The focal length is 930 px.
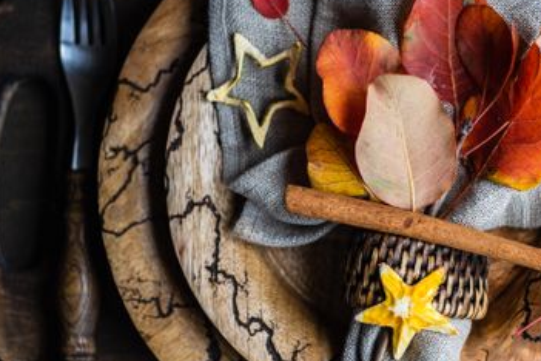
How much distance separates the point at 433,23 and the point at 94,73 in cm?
27

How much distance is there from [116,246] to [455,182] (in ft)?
0.79

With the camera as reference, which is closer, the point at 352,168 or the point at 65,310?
the point at 352,168

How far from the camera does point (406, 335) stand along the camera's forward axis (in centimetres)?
56

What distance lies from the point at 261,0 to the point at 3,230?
30cm

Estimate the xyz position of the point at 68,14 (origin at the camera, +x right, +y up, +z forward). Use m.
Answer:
(-0.15, 0.13, 0.72)

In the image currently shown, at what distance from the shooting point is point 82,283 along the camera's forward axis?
696 millimetres

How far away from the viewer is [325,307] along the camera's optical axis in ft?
2.14

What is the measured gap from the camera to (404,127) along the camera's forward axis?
0.54m

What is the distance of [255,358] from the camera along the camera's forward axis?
24.1 inches

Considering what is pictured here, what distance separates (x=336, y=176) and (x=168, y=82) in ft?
0.50

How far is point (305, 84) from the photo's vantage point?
0.62 meters

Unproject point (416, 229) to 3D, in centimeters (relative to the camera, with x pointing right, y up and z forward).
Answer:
(9, -3, 56)

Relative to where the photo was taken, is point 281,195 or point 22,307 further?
point 22,307

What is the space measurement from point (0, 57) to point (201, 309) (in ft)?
0.88

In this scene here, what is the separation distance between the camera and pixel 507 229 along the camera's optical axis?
625mm

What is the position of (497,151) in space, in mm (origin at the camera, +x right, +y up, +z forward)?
(140, 18, 565)

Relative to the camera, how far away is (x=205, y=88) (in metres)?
0.63

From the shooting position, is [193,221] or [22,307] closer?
[193,221]

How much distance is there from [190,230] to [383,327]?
145mm

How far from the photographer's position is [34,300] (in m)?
0.74
